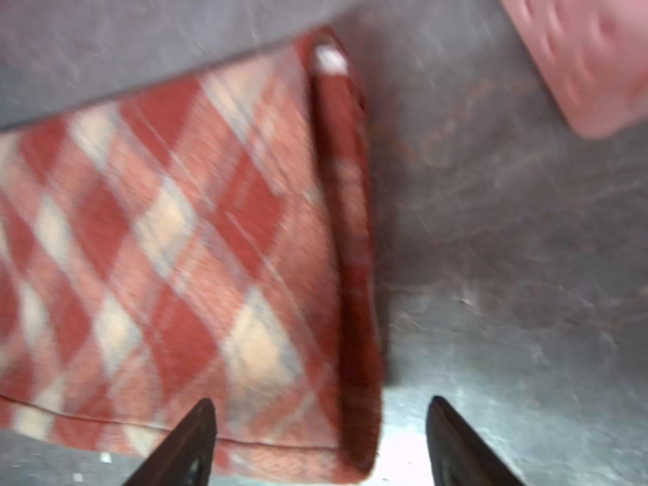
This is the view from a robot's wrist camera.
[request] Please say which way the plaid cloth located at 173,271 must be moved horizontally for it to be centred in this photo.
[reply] Right.
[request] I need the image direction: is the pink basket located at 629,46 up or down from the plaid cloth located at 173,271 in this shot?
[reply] Up.
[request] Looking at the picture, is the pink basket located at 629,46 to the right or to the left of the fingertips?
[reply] Right.
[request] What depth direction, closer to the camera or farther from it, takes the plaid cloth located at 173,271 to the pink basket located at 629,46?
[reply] Closer.
